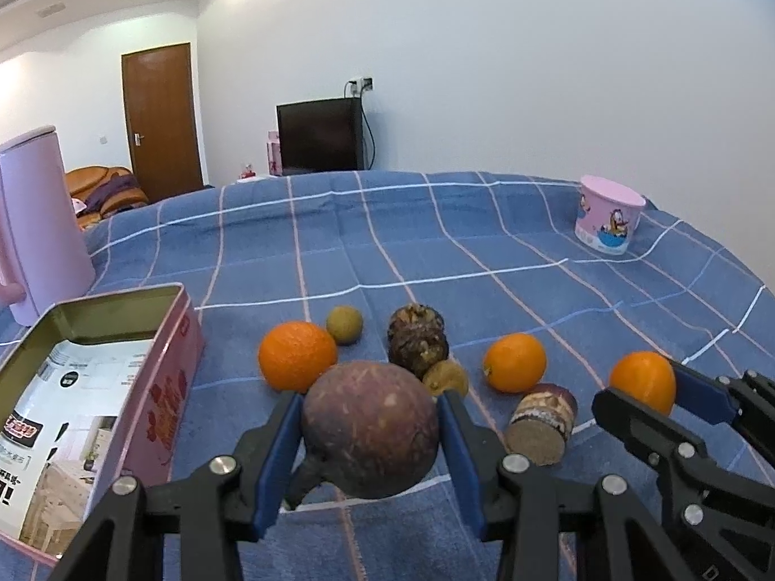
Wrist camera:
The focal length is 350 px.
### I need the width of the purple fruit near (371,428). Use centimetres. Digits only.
4.3

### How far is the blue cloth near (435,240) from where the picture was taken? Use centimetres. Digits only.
38.8

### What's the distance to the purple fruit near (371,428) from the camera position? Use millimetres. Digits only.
94

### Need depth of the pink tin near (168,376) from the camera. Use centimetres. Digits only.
17.1

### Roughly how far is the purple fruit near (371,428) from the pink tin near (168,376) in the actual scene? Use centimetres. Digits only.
13.9

